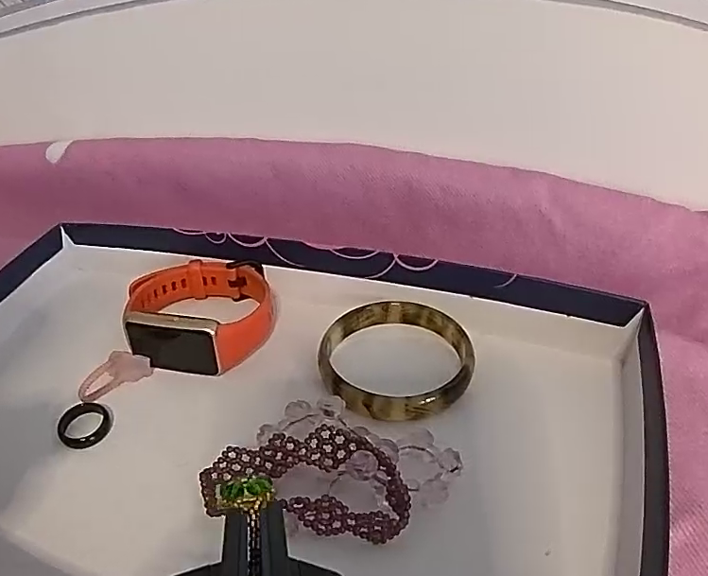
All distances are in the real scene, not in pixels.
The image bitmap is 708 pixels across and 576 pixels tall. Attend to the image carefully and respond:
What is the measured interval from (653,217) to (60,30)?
0.384m

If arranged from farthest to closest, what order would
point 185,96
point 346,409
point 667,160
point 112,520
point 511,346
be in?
point 185,96
point 667,160
point 511,346
point 346,409
point 112,520

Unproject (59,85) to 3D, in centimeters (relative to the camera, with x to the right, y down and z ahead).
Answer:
(-20.6, -15.7, 36.8)

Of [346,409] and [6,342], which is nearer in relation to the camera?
[346,409]

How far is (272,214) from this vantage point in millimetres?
336

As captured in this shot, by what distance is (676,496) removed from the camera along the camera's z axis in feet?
0.577

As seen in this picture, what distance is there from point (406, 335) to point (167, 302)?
0.375ft

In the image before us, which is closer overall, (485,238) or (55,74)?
(485,238)

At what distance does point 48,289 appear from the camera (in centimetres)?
28.5

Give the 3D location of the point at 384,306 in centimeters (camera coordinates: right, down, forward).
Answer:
(1.3, 0.8, 25.0)

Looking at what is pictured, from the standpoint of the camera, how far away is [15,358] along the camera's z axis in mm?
243

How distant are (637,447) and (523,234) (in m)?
0.135

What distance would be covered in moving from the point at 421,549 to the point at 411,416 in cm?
5.3

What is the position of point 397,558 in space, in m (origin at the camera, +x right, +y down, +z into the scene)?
(0.015, 0.081, 0.162)

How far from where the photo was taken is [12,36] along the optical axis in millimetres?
354

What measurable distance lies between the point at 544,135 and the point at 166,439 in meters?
0.233

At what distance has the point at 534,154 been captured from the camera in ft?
0.956

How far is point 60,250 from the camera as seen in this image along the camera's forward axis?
11.62 inches

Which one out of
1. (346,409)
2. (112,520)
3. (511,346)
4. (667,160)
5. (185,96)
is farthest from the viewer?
(185,96)

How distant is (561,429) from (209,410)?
135mm

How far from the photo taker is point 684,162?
0.260m

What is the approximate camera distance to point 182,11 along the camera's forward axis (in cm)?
31.1

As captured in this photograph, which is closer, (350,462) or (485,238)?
(350,462)
